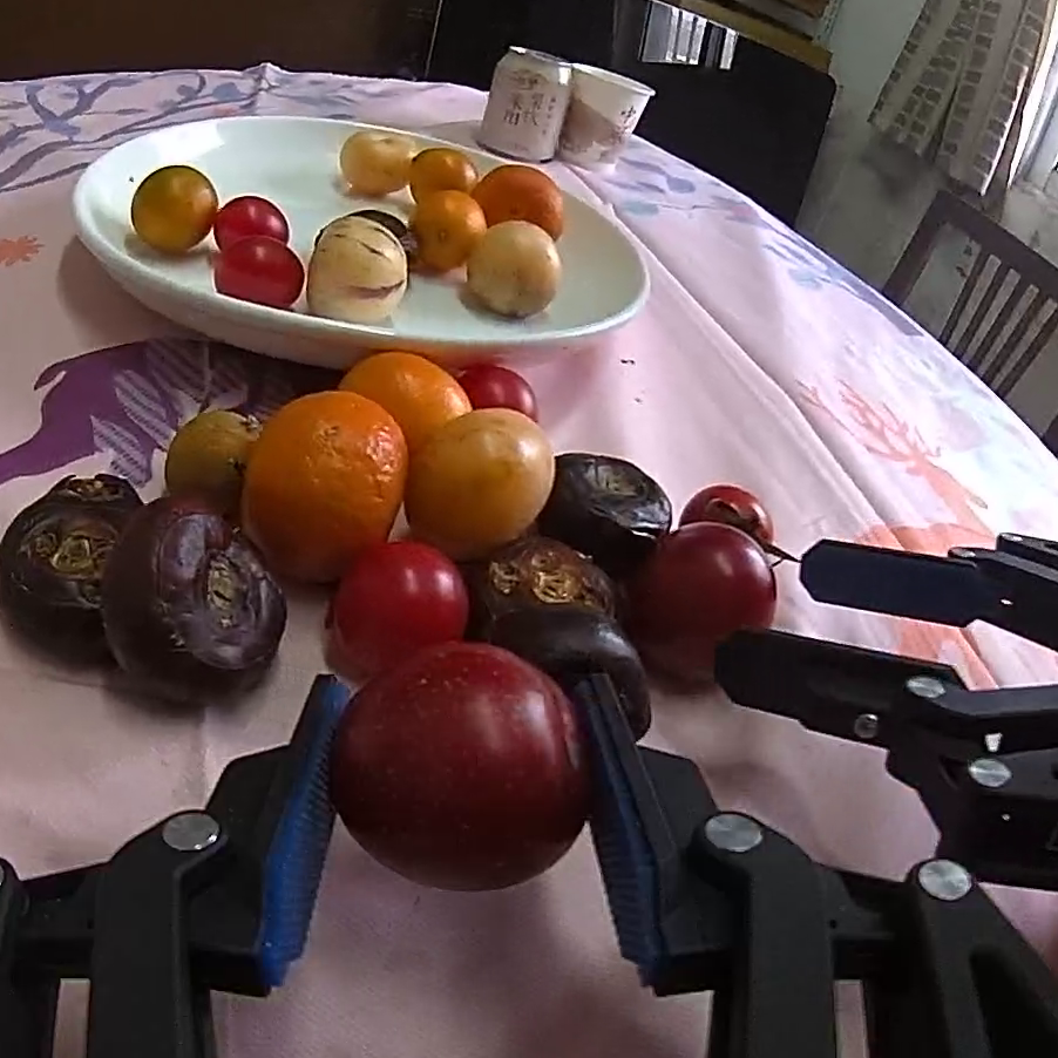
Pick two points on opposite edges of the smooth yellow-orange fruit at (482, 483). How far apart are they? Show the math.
Physical span: about 3.3 cm
Edges: (420, 449), (537, 513)
Span in pixels = sqrt((537 - 420)^2 + (513 - 449)^2) = 133 px
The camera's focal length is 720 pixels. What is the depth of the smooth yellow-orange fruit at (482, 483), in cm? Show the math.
Depth = focal length * physical span / span in pixels = 720 * 3.3 / 133 = 17.9 cm
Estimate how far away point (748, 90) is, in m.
1.278
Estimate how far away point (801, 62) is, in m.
1.256
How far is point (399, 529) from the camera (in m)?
0.189
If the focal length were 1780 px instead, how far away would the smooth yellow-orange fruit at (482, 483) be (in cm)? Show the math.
Depth = focal length * physical span / span in pixels = 1780 * 3.3 / 133 = 44.2 cm
